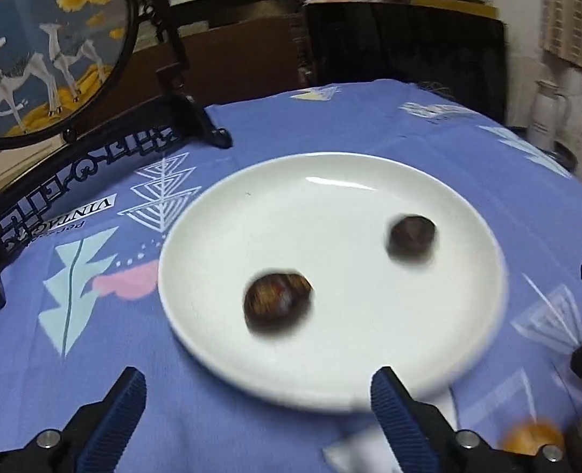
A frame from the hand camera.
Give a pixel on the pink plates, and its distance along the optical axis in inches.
No pink plates visible.
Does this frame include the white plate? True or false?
True.
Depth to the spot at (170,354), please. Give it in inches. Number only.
8.3
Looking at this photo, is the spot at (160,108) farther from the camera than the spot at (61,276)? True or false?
True.
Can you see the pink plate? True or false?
False.
